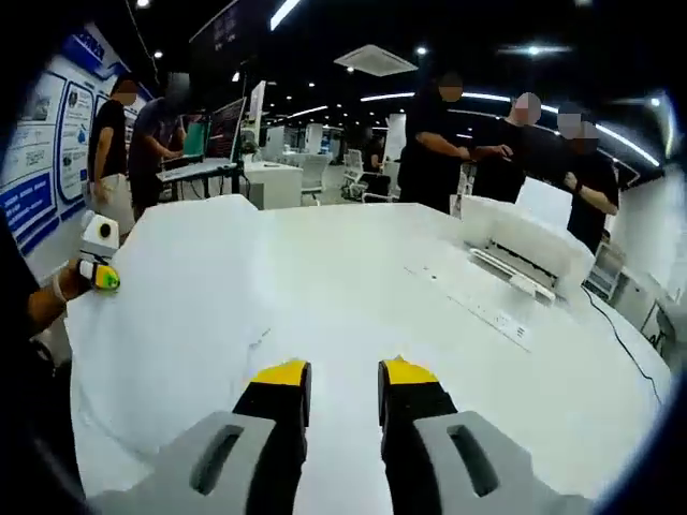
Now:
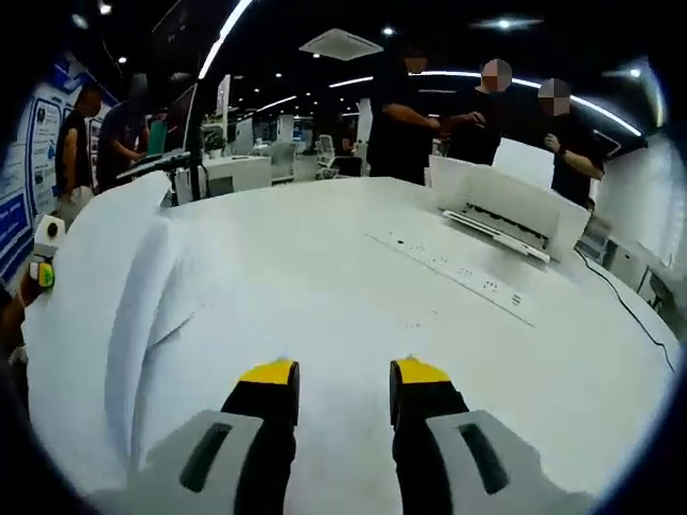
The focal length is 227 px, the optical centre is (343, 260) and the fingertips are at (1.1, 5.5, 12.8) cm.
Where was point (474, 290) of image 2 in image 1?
[487, 321]
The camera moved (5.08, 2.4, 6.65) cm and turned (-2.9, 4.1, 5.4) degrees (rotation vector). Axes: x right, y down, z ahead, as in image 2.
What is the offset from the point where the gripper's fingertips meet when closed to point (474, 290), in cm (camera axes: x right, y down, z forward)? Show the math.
Same point in image 1: (487, 321)
Lens distortion: too large to triangulate
Estimated depth ~ 24.8 cm
Right of the camera ~ 16.5 cm
Down from the camera ~ 3.7 cm
From the fingertips = (right, down, depth) - fingertips = (16.5, 3.7, 24.8) - (1.1, 5.5, 12.8) = (15.4, -1.8, 12.0) cm
Is that point where the fingertips would close? no
